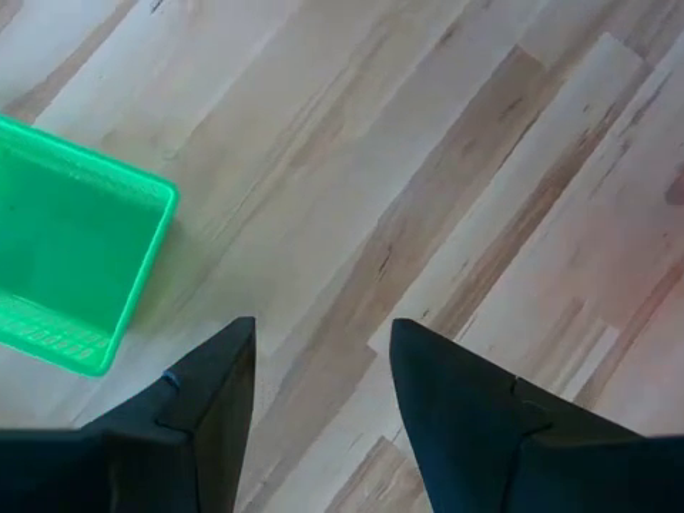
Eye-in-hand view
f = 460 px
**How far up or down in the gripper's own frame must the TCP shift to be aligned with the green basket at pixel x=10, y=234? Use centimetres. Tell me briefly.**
Move the gripper 3.1 cm down.

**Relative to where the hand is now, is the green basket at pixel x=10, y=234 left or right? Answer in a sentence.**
To reach the green basket at pixel x=10, y=234, the hand has to go left.

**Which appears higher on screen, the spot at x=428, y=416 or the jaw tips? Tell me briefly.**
In the picture, the jaw tips appear higher than the spot at x=428, y=416.

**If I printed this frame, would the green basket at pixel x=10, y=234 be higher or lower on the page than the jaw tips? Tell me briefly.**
In the frame, the green basket at pixel x=10, y=234 appears higher than the jaw tips.

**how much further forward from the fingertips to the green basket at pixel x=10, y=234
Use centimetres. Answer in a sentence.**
The axial distance from the jaws to the green basket at pixel x=10, y=234 is 19.2 cm.

